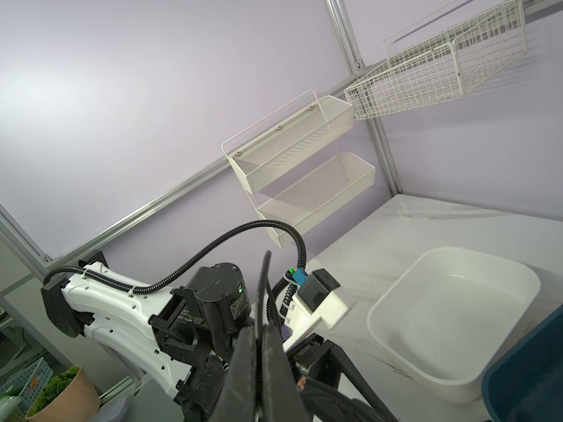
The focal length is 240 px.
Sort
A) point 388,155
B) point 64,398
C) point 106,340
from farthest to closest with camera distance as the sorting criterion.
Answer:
1. point 388,155
2. point 64,398
3. point 106,340

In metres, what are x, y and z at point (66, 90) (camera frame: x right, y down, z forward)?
(-0.504, -0.264, 0.494)

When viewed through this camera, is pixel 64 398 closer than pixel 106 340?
No

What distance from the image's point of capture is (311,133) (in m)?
0.577

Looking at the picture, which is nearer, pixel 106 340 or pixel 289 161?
pixel 106 340

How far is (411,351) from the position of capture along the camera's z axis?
1.455 ft

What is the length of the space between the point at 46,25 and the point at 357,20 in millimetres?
769

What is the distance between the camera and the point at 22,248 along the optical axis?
50.0 cm

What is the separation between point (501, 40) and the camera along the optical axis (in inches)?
17.74

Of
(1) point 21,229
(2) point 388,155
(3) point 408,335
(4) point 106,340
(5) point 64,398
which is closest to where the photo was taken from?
(4) point 106,340

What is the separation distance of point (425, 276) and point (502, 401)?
0.214 meters

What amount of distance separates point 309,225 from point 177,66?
20.43 inches

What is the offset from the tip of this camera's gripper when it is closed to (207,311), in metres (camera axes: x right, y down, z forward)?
(-0.068, 0.050, 0.148)

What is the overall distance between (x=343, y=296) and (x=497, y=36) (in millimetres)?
533

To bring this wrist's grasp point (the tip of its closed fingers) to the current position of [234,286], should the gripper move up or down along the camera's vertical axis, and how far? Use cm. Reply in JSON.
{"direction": "down", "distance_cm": 2.8}

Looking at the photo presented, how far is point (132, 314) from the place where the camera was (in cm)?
32.3

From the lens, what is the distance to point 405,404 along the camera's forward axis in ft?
1.275

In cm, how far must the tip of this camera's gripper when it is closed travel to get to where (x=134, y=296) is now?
33.4

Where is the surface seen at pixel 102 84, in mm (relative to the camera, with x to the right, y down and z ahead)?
(-433, -286, 519)

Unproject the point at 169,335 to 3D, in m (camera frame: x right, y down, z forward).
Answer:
(-0.147, 0.151, 0.297)

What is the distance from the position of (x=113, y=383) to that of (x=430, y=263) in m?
1.045

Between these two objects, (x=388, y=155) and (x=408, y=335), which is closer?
(x=408, y=335)

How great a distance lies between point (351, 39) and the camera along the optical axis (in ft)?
2.347

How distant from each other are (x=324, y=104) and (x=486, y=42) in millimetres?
336

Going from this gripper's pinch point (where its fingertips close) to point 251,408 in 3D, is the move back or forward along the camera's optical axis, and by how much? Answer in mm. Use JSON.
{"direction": "back", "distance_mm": 35}

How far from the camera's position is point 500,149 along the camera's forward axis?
1.896ft

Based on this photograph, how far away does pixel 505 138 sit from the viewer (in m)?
0.557
